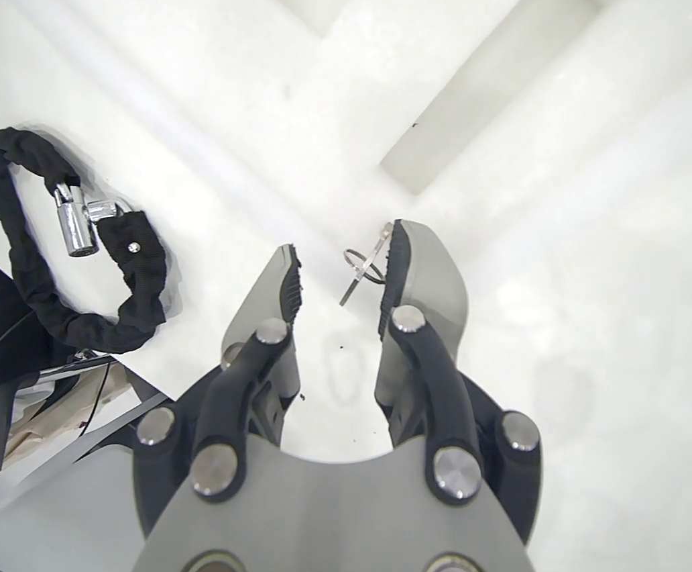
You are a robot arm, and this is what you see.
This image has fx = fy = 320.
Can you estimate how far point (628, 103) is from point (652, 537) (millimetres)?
Around 331 millimetres
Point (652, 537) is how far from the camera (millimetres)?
Around 241 millimetres
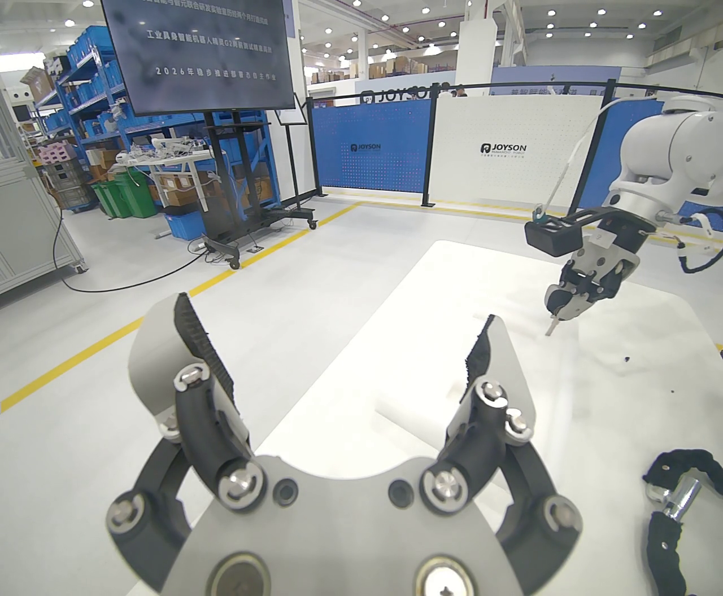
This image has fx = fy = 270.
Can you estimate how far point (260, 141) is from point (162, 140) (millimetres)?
Around 913 millimetres
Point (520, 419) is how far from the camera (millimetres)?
Around 79 millimetres
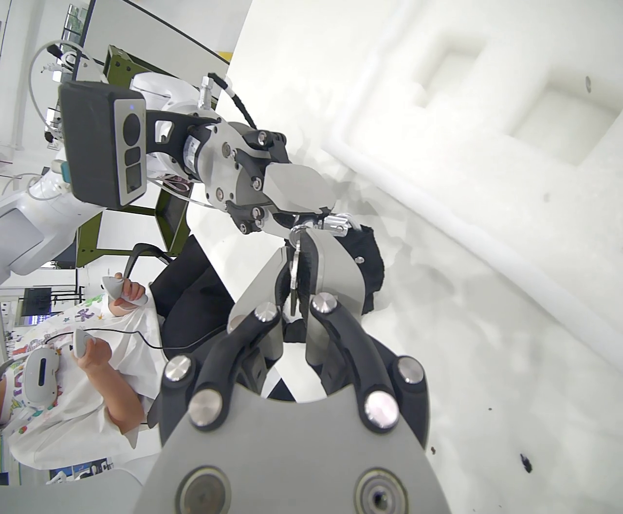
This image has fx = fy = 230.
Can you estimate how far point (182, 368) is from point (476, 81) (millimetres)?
Around 248 millimetres
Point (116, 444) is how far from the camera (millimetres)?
Around 608 millimetres
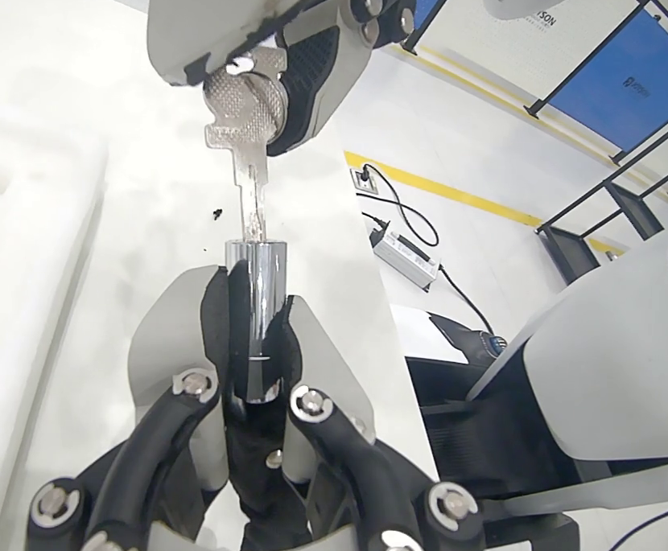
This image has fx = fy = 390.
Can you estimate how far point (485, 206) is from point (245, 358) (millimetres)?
Around 2372 millimetres
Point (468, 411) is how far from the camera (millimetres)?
Around 740 millimetres
